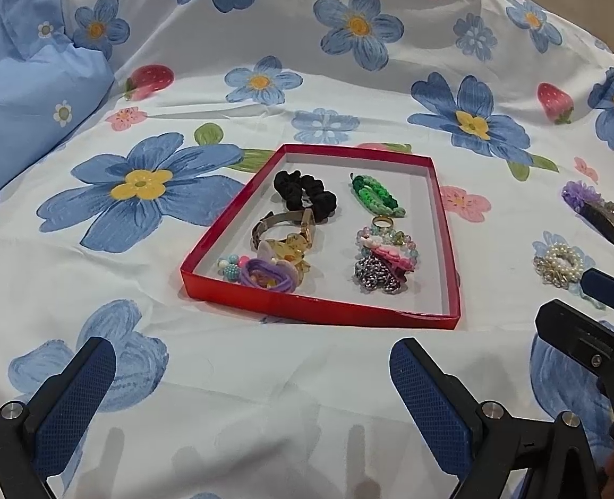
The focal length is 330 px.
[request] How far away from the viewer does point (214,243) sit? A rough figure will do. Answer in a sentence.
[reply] The z-distance from the camera to point (214,243) is 0.29 m.
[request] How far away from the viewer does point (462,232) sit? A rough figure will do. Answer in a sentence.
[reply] The z-distance from the camera to point (462,232) is 0.33 m.
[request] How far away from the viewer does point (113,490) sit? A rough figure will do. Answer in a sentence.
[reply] The z-distance from the camera to point (113,490) is 0.10 m.
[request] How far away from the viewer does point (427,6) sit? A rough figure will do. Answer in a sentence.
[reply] The z-distance from the camera to point (427,6) is 0.51 m.
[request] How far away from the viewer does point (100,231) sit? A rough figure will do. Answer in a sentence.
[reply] The z-distance from the camera to point (100,231) is 0.31 m.
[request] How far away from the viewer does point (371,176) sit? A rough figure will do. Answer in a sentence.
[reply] The z-distance from the camera to point (371,176) is 0.39 m.
